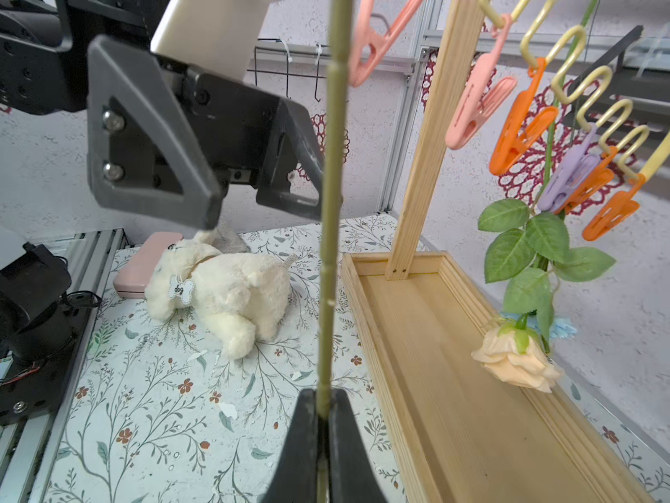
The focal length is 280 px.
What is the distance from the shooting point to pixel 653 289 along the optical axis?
423 millimetres

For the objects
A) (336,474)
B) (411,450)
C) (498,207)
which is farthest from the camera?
(411,450)

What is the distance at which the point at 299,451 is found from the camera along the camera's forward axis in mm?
67

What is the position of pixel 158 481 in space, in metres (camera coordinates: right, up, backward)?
(-0.194, -0.234, -0.302)

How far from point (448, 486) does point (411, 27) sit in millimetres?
830

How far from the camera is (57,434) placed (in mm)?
320

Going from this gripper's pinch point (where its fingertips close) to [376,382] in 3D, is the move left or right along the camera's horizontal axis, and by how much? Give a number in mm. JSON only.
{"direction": "right", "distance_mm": 63}

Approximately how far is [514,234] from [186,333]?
0.475 metres

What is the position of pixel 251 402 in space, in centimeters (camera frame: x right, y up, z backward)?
(-11.5, -19.1, -38.1)

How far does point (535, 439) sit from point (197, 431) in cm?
44.5

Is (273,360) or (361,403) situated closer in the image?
(361,403)

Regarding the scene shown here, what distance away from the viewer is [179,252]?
45.2 cm

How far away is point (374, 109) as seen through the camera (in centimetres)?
75.1

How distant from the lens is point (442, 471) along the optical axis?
1.144 ft

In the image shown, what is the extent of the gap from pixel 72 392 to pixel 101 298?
0.171 metres

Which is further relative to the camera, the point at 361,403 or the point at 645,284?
the point at 645,284

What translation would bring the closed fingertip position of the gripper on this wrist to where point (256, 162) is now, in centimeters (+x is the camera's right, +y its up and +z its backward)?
(-4.7, 10.3, -8.1)

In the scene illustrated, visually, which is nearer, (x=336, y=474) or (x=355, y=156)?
(x=336, y=474)

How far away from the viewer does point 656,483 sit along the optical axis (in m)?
0.378

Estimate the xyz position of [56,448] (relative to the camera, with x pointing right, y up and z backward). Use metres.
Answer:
(-0.321, -0.210, -0.311)

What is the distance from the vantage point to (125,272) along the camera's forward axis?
49.6 centimetres

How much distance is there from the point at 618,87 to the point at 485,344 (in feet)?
1.169

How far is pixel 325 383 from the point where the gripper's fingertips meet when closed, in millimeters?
16

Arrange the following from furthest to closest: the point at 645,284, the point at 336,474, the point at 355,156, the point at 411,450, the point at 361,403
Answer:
the point at 355,156, the point at 645,284, the point at 361,403, the point at 411,450, the point at 336,474

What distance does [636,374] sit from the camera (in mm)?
455

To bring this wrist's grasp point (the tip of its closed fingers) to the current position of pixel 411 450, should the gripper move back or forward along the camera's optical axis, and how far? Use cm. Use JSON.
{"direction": "forward", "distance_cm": 23.5}

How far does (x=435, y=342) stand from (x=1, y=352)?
660 mm
